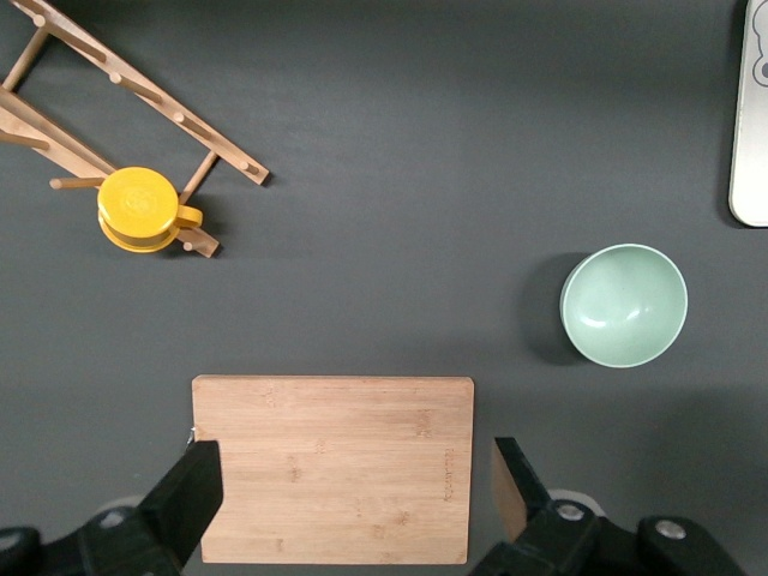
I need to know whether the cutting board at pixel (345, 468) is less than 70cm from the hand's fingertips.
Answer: yes
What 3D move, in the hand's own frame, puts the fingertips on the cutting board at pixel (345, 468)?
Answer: 4.2cm left, then 18.4cm down, then 38.1cm forward
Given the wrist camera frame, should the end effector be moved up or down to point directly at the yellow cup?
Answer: up
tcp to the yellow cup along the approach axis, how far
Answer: 27.4cm
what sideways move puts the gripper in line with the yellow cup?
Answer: 21.7cm left
